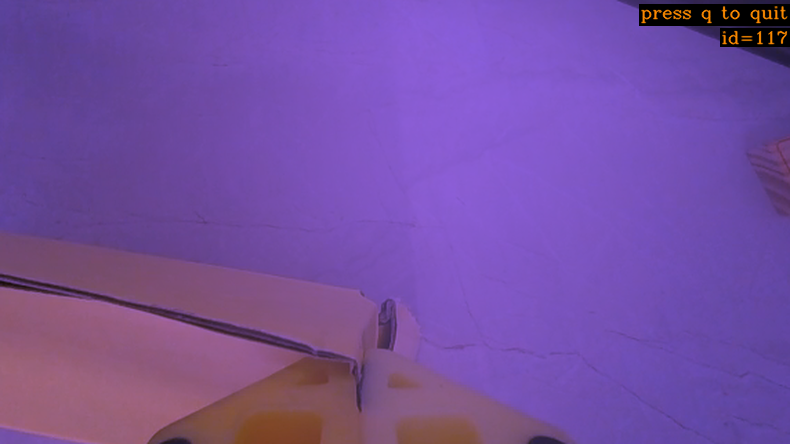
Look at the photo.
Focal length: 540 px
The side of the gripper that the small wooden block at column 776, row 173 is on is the right.
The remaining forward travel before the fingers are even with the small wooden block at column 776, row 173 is 12.6 cm.
